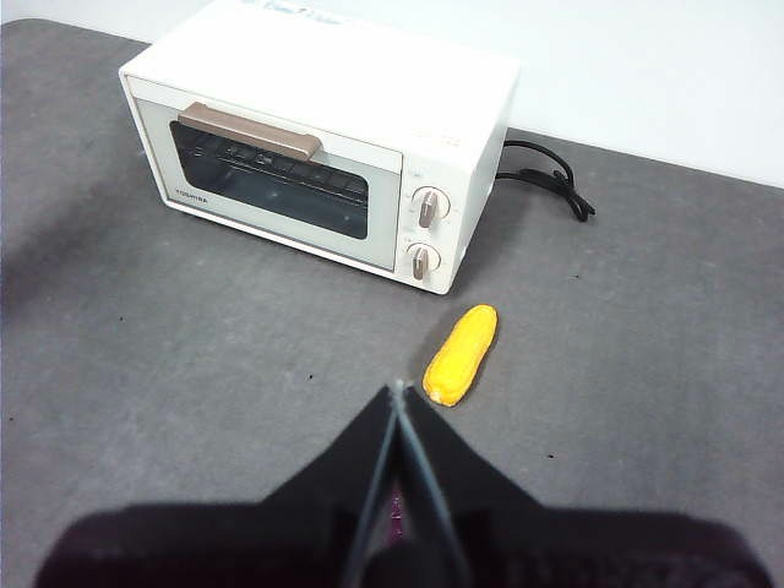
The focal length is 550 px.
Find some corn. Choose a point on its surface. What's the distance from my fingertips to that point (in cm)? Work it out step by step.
Where the fingertips would meet: at (401, 398), depth ~ 13.4 cm
Corn: at (450, 373), depth ~ 53.3 cm
Forward = object depth - fingertip depth = 53.3 - 13.4 = 39.9 cm
Right of the fingertips ~ 4.7 cm
Down from the fingertips ~ 5.3 cm
Straight-line distance = sqrt(forward**2 + right**2 + down**2) = sqrt(39.9**2 + 4.7**2 + 5.3**2) = 40.5 cm
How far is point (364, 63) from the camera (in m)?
0.573
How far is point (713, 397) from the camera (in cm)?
58.8
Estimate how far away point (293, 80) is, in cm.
54.2
